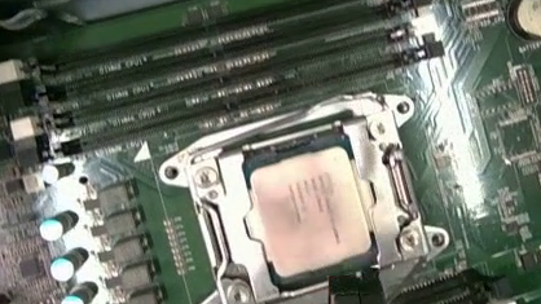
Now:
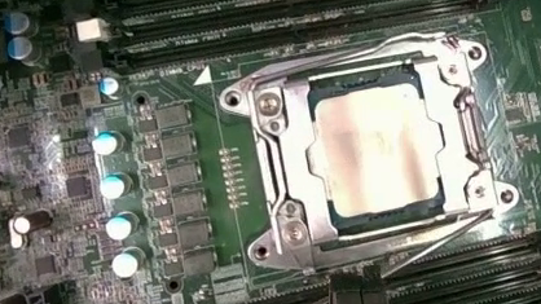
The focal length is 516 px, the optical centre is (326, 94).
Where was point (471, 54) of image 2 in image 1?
[400, 109]
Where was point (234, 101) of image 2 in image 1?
[173, 174]
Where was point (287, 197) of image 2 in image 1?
[230, 261]
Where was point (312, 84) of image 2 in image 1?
[246, 154]
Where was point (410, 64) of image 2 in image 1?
[340, 125]
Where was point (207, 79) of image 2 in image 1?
[146, 155]
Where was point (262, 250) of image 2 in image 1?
out of view
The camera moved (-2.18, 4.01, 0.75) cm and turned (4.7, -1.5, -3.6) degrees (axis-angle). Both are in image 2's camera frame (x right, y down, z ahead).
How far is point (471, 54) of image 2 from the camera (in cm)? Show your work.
Match in image 1: (400, 109)
Lens distortion: small
With the camera's turn undone = (400, 109) rotated by (-4.7, 1.5, 3.6) degrees = (412, 157)
Shift in y = 157 - 54 = 103 px
Pixels from centre = 157 - 94 = 63 px
Depth = (focal length · move down - pixels from centre · move ahead) / shift = (516 · 4.01 - 63 · 0.75) / 103 = (2069.16 - 47.25) / 103 = 2021.91 / 103 = 19.6 cm
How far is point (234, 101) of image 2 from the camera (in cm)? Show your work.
Match in image 1: (173, 174)
Lens distortion: small
With the camera's turn undone = (173, 174) rotated by (-4.7, 1.5, 3.6) degrees = (179, 208)
Shift in y = 208 - 101 = 107 px
Pixels from centre = 208 - 94 = 114 px
Depth = (focal length · move down - pixels from centre · move ahead) / shift = (516 · 4.01 - 114 · 0.75) / 107 = (2069.16 - 85.5) / 107 = 1983.66 / 107 = 18.5 cm
